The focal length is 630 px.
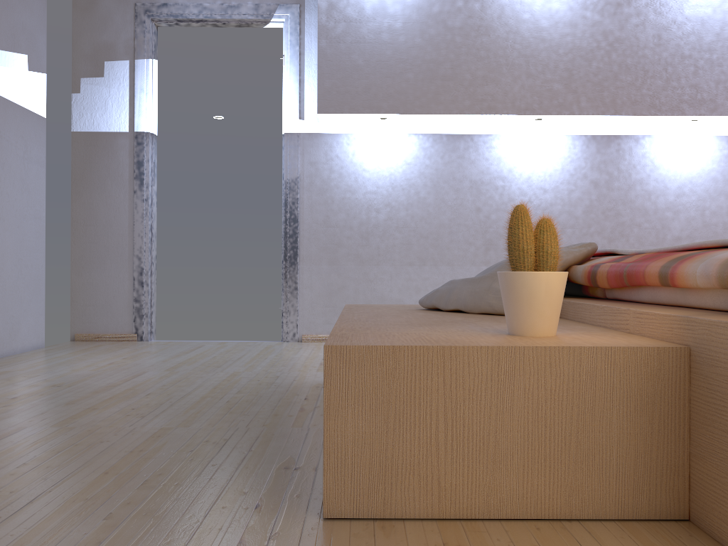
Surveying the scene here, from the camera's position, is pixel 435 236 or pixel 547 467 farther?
pixel 435 236

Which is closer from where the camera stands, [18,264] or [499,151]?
[18,264]

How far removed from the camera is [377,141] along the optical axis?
12.9 feet

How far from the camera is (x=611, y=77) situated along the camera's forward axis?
12.2ft

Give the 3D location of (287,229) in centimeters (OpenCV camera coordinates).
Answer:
(-48, -27, 394)

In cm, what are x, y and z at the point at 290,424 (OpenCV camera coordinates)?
(-21, 43, 179)

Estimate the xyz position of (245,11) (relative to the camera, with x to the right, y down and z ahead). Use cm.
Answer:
(-74, -163, 393)

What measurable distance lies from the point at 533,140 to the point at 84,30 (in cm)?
289

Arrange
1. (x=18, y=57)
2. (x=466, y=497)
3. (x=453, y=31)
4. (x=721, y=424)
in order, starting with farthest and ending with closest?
(x=453, y=31) → (x=18, y=57) → (x=466, y=497) → (x=721, y=424)

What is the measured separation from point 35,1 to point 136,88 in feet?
2.28

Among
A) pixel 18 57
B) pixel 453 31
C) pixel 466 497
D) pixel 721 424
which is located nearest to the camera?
pixel 721 424

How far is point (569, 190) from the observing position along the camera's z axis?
13.0 feet

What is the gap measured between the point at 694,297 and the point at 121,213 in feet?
11.3

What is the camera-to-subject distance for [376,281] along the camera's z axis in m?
3.94

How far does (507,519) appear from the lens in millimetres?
1109

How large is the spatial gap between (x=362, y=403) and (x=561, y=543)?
1.28ft

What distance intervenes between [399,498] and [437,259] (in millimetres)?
2912

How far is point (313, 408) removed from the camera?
201cm

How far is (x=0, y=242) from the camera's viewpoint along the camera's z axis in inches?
124

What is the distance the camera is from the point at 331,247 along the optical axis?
155 inches

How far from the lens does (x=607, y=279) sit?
169cm

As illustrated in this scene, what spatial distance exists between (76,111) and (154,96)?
49cm

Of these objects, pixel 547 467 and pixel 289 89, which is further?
pixel 289 89
